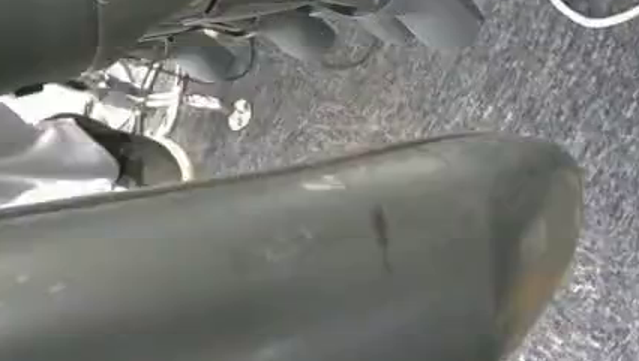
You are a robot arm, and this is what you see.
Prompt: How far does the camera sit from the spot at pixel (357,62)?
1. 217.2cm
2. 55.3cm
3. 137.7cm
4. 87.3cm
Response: 4.

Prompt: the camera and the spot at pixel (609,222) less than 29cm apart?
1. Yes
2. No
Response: 2.

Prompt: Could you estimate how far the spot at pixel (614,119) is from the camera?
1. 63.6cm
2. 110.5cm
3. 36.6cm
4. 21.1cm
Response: 1.

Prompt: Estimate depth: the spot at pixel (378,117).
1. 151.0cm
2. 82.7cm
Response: 2.

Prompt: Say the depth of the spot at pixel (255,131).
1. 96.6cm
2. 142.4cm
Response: 1.

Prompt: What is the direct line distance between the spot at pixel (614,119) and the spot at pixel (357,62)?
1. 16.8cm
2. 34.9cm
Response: 2.

